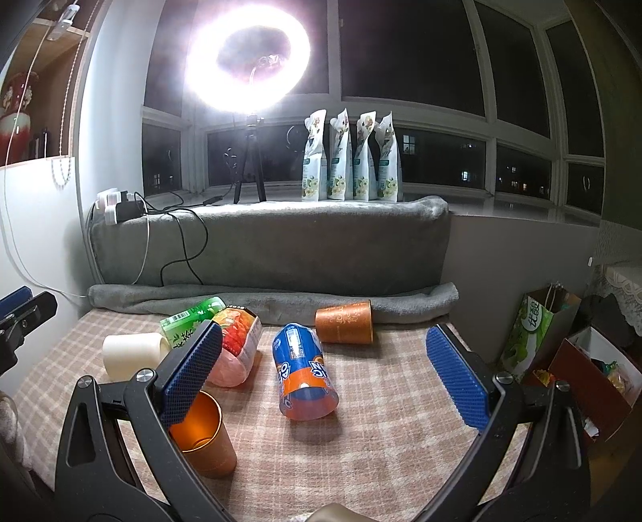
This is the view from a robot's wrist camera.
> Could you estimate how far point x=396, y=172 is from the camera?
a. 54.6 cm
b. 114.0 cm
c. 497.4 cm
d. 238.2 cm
a.
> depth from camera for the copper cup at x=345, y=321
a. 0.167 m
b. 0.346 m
b.
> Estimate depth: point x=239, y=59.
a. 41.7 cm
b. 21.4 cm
a.
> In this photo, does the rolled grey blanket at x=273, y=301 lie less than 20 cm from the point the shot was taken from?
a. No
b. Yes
a.
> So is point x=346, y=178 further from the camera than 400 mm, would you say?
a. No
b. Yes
b.
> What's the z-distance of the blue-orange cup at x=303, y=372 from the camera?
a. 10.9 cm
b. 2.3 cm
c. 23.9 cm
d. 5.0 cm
c.
